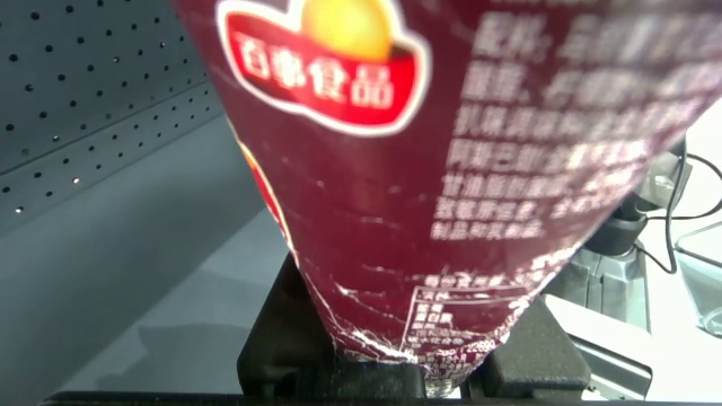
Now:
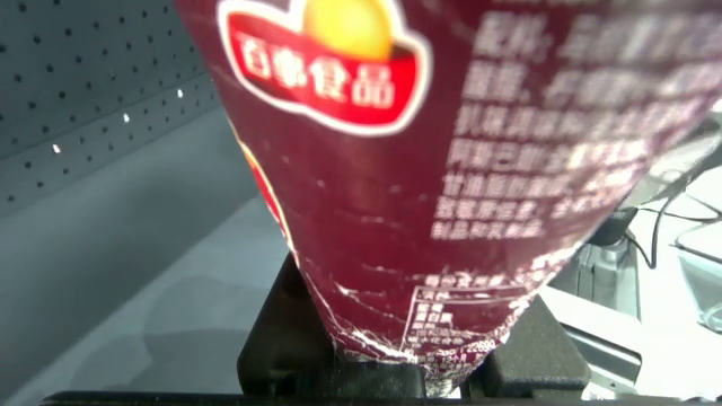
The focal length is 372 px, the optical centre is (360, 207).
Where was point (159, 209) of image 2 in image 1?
[169, 219]
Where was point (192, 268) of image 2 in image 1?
[203, 282]
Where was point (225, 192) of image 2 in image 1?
[235, 201]
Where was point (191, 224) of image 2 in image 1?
[201, 235]
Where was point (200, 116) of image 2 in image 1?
[209, 121]
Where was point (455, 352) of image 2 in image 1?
on the gripper
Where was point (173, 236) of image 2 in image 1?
[183, 247]
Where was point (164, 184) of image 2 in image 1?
[173, 193]
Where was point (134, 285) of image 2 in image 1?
[145, 300]
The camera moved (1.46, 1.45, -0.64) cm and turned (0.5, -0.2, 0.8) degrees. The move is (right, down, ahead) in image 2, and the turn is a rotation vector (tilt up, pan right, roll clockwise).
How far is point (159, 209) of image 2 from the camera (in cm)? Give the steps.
In image 1: (169, 219)
Lens distortion: small
Corrected for the turn = (169, 219) rotated by (-0.5, 0.2, -0.8) degrees = (171, 225)
Shift in y = 225 - 209 = 16 px
Pixels from centre = 225 - 207 = 18 px
Depth = (focal length * move down - pixels from centre * move ahead) / shift = (372 * 1.45 - 18 * (-0.64)) / 16 = (539.4 - (-11.52)) / 16 = 550.92 / 16 = 34.4 cm
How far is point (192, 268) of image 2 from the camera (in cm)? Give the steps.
In image 1: (203, 282)
Lens distortion: small
Corrected for the turn = (203, 282) rotated by (-0.5, 0.2, -0.8) degrees = (205, 287)
Shift in y = 287 - 268 = 19 px
Pixels from centre = 287 - 207 = 80 px
Depth = (focal length * move down - pixels from centre * move ahead) / shift = (372 * 1.45 - 80 * (-0.64)) / 19 = (539.4 - (-51.2)) / 19 = 590.6 / 19 = 31.1 cm
